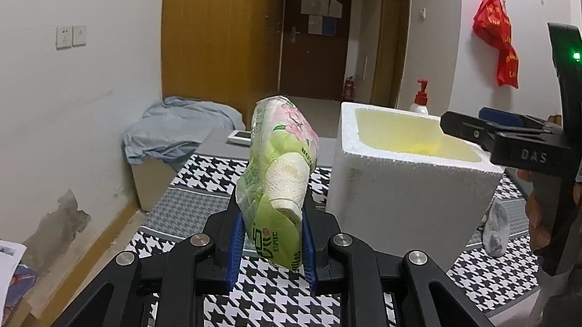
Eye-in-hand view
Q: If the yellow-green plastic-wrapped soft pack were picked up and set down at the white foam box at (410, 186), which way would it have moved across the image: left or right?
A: right
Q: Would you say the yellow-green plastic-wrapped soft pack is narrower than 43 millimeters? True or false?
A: true
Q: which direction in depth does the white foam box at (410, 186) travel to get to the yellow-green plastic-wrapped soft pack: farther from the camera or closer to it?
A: closer
